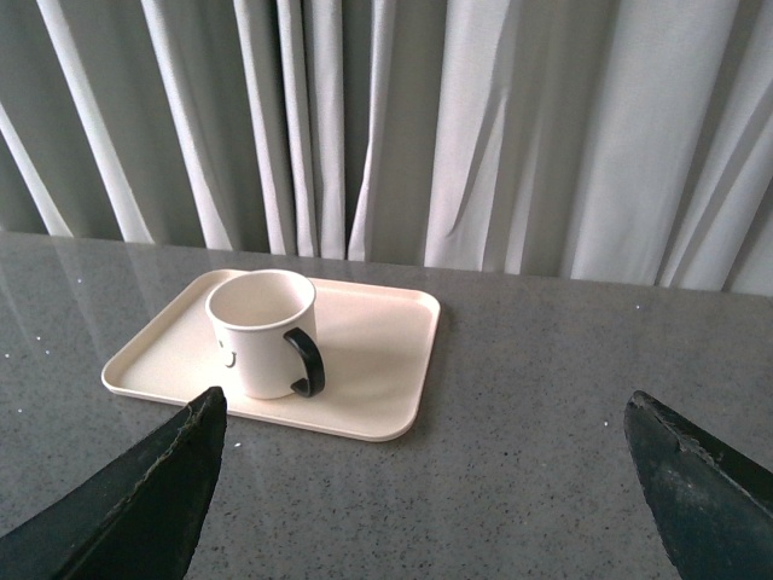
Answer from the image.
Q: Should you shift left or right to be lined up with the mug at (261, 308)?
A: right
B: left
A: B
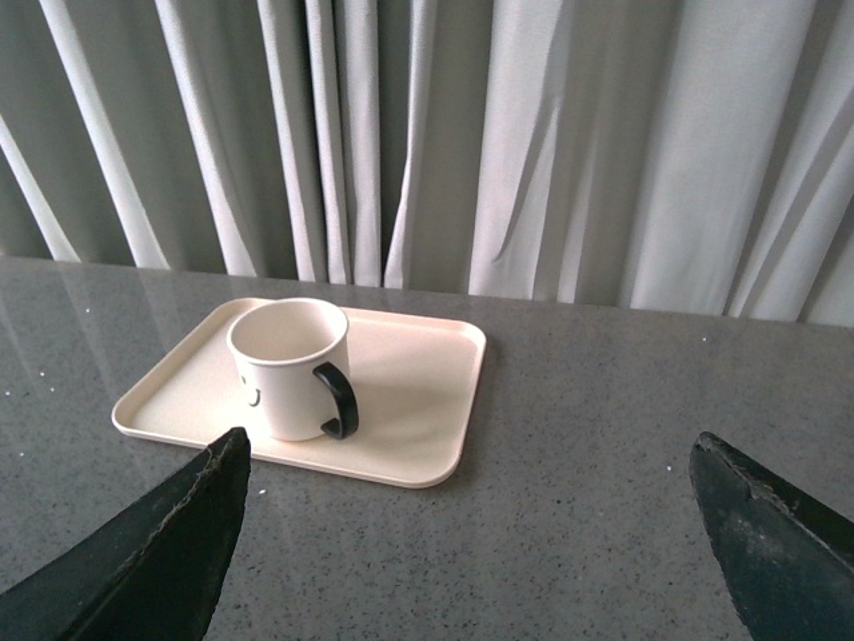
Q: Should you shift left or right to be lined up with the mug at (288, 341)?
A: right
B: left
A: B
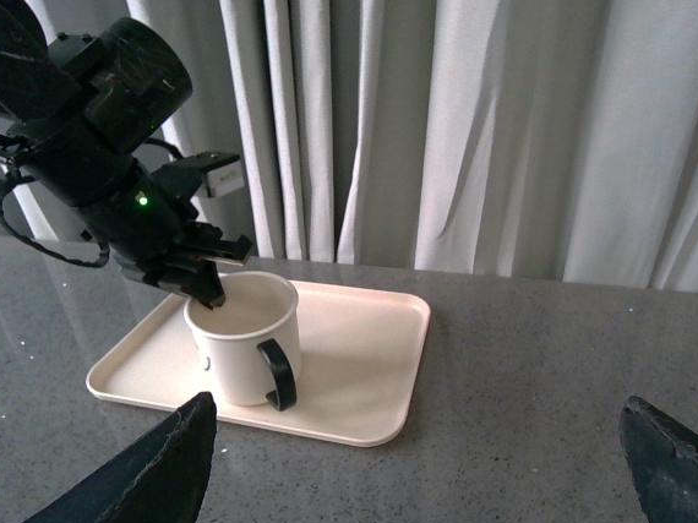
Q: Should you shift left or right to be lined up with the mug at (246, 337)?
A: right
B: left
A: B
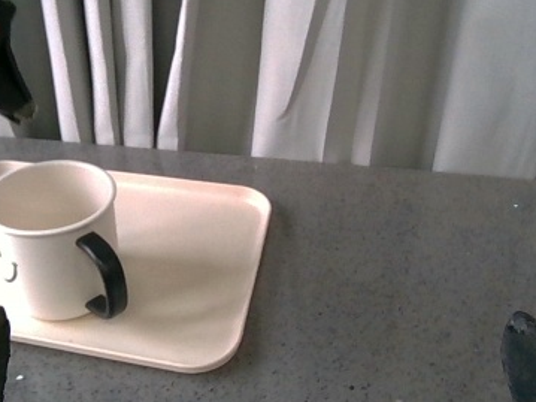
Q: Should you shift left or right to be lined up with the mug at (47, 209)?
A: right
B: left
A: B
